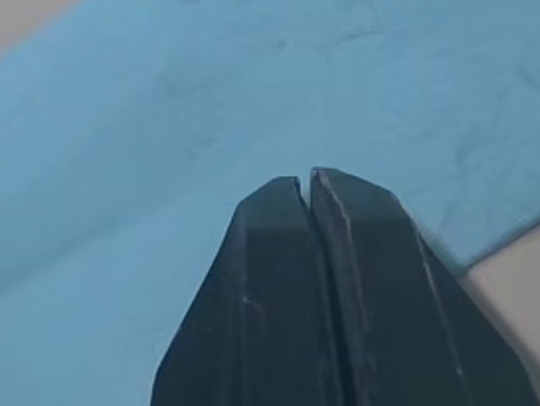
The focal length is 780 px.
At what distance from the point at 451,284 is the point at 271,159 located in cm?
3.8

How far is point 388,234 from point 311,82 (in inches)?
1.43

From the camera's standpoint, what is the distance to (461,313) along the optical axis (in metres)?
0.071

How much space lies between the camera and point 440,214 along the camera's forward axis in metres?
0.094

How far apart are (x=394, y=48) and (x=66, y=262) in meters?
0.056

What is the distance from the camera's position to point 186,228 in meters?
0.105

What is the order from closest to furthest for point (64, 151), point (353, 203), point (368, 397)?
point (368, 397) → point (353, 203) → point (64, 151)

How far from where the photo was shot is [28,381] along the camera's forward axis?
103 millimetres

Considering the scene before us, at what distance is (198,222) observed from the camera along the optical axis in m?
0.105

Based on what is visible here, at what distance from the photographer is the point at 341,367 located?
67mm

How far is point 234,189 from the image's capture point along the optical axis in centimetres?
10.6

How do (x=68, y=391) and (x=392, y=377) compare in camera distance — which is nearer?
(x=392, y=377)

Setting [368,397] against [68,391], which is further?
[68,391]

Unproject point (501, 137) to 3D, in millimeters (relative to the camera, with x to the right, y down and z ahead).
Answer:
(29, -8, 99)

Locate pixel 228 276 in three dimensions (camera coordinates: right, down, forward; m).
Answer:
(-0.004, 0.007, 0.074)

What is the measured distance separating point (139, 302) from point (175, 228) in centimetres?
1.1

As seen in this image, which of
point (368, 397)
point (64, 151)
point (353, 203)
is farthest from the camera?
point (64, 151)

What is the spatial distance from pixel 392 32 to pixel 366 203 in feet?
0.110

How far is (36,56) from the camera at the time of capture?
0.133 m

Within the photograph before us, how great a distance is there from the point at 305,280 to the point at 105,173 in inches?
2.08

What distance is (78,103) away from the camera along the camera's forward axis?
4.91 inches

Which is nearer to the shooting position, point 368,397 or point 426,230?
point 368,397

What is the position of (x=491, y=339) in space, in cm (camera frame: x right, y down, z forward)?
(1.9, 1.2, 7.0)
